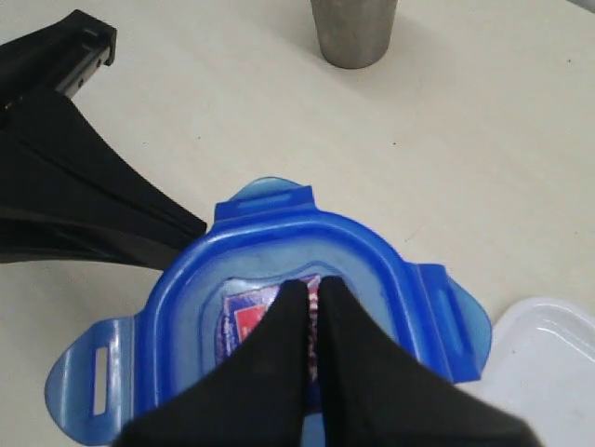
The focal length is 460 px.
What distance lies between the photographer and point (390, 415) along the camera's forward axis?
5.7 cm

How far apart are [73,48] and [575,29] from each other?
0.403 metres

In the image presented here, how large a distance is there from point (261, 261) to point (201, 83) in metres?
0.315

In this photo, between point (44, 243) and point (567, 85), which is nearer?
point (44, 243)

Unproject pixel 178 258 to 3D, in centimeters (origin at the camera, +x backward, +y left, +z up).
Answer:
(-13.8, 3.6, -1.6)

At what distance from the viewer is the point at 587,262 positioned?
0.994 feet

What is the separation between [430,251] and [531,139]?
122 millimetres

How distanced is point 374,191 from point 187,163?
6.02 inches

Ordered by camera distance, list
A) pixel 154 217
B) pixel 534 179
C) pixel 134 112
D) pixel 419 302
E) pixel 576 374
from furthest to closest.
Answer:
pixel 134 112, pixel 534 179, pixel 576 374, pixel 154 217, pixel 419 302

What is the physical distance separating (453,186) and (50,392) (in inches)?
11.35

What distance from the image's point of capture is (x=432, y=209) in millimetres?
333

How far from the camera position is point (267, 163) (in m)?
0.367

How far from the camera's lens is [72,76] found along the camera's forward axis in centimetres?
16.2

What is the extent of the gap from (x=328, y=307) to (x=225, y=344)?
0.042m

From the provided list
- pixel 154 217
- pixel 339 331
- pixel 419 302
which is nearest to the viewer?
pixel 339 331

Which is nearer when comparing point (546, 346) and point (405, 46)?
point (546, 346)

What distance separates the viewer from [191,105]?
404mm

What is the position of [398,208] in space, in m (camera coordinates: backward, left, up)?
(-0.336, -0.075, -0.002)

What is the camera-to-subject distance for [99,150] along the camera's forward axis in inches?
5.96

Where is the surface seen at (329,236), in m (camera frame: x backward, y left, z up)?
(-0.137, -0.010, -0.009)

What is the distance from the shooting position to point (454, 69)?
0.389 m

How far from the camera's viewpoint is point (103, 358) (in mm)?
128

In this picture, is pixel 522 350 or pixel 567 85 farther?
pixel 567 85
